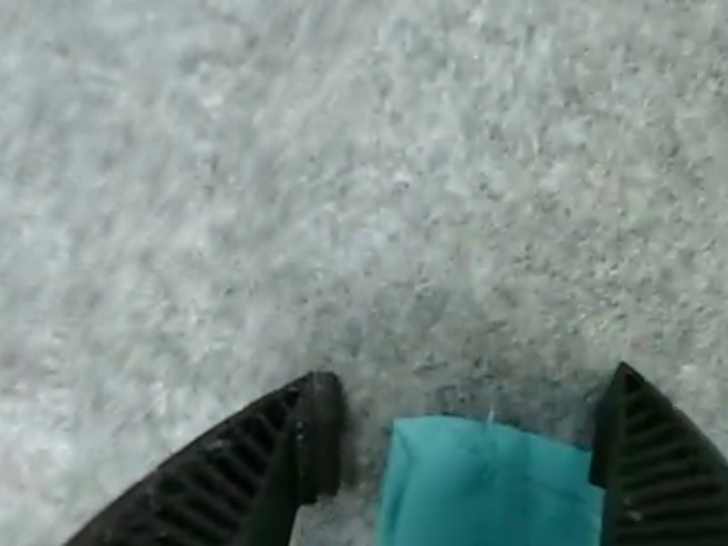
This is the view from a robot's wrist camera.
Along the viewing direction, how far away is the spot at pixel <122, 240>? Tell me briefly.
In camera coordinates, the spot at pixel <122, 240> has a depth of 4.5 inches.
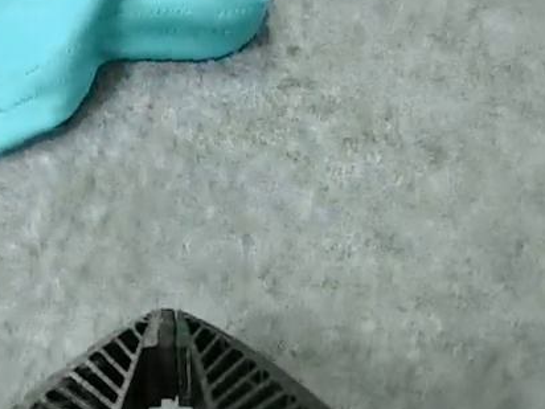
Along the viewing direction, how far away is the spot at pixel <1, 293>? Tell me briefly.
In camera coordinates, the spot at pixel <1, 293> has a depth of 6.6 inches.
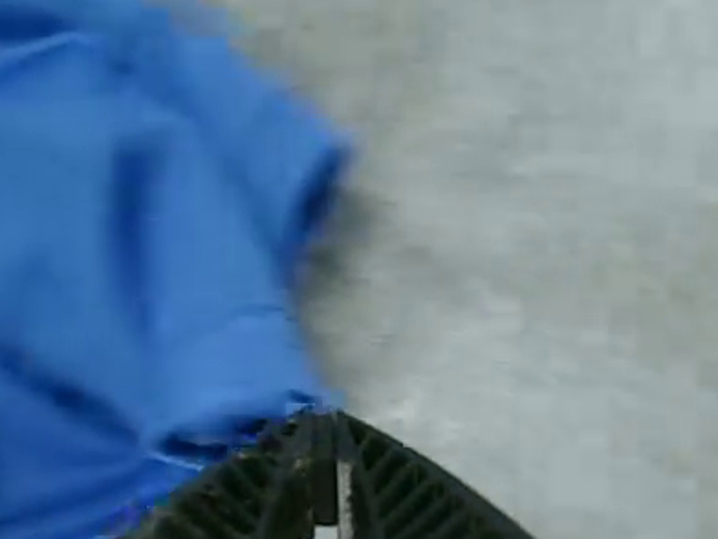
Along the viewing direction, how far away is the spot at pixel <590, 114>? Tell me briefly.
In camera coordinates, the spot at pixel <590, 114> has a depth of 8.0 inches.
